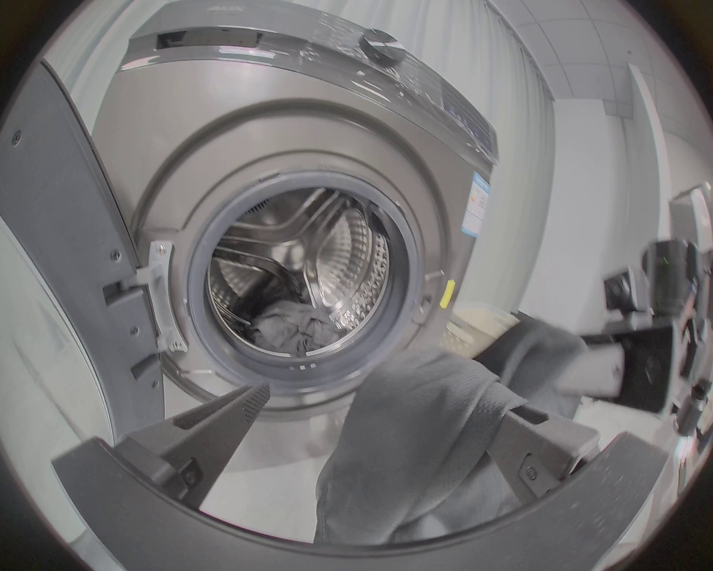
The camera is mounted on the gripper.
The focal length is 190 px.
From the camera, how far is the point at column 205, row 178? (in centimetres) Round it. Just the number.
14
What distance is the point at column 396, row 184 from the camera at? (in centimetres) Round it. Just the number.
24
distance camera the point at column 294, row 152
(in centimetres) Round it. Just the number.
17
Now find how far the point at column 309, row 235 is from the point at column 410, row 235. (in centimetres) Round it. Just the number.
30
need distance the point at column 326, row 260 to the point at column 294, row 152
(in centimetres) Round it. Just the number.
38
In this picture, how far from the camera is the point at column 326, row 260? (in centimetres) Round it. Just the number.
55
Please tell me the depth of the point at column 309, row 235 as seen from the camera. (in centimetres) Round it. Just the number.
49
